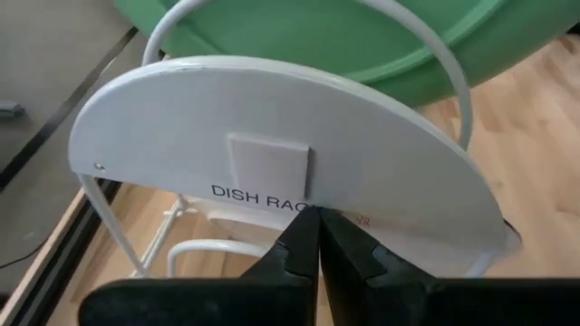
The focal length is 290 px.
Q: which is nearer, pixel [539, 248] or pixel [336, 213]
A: pixel [336, 213]
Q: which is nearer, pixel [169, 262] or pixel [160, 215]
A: pixel [169, 262]
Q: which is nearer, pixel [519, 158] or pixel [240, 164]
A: pixel [240, 164]
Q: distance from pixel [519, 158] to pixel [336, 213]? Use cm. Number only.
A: 39.1
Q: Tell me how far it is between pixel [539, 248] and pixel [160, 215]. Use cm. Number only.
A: 39.4
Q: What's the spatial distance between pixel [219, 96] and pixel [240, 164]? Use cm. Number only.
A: 2.4
